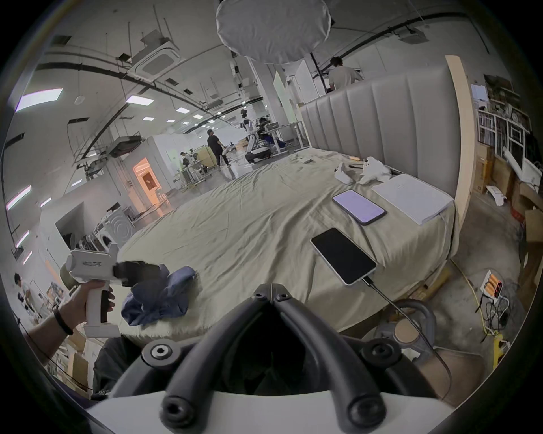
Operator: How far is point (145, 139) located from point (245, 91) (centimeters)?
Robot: around 523 centimeters
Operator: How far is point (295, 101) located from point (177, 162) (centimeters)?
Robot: around 603 centimeters
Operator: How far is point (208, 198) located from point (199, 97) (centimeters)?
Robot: around 810 centimeters
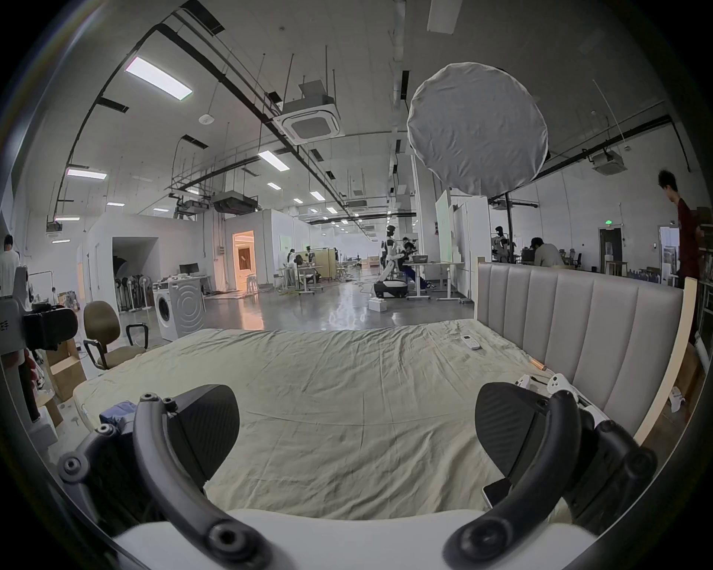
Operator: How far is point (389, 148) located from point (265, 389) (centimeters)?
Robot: around 799 centimeters
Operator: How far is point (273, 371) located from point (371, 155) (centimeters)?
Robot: around 816 centimeters
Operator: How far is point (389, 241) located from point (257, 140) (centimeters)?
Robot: around 539 centimeters
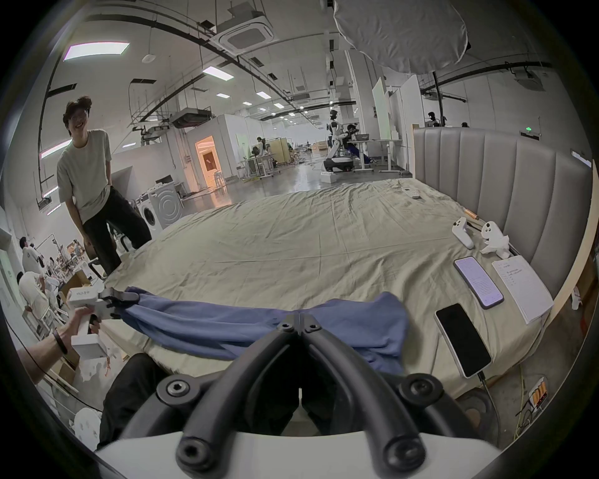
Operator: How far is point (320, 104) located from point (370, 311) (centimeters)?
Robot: around 825 centimeters
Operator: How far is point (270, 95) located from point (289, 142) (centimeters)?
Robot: around 239 centimeters
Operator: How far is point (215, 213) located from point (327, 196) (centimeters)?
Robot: around 80 centimeters
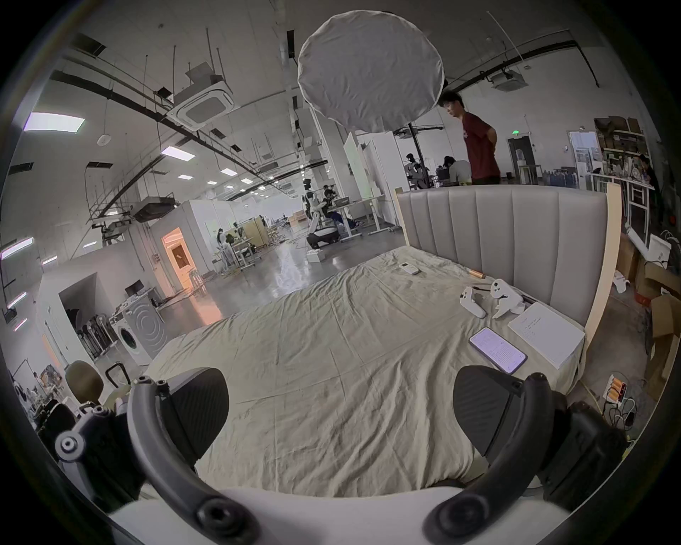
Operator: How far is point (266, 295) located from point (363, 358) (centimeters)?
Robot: around 262 centimeters
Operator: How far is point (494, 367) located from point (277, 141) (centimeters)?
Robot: around 891 centimeters
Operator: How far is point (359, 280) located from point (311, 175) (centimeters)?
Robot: around 713 centimeters
